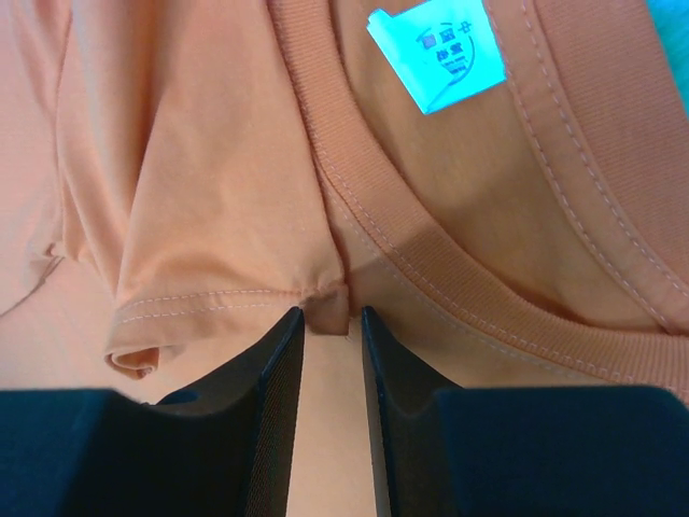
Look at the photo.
the spot at (x=82, y=219) depth:
184 millimetres.
depth reading for the spot at (x=370, y=18):
109 millimetres.
the spot at (x=190, y=319) z distance from camera:
170 millimetres.
the spot at (x=591, y=345)-the spot at (x=327, y=284) closer to camera:
The spot at (x=591, y=345).
distance from camera to the spot at (x=142, y=352):
193 millimetres.
the spot at (x=113, y=87) range from camera:
138 millimetres.
the spot at (x=370, y=18) → the spot at (x=591, y=345) length:
108 millimetres.
d(the spot at (x=190, y=319), the spot at (x=327, y=284)):
63 millimetres.
